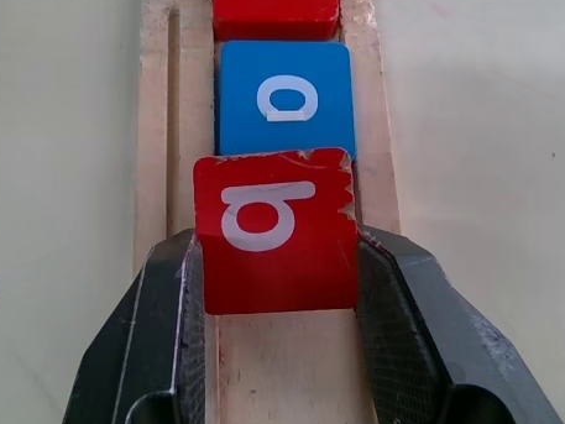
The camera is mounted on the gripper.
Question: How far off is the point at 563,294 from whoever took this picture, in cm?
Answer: Approx. 11.9 cm

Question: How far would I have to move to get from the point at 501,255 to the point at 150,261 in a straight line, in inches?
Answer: Approx. 3.3 in

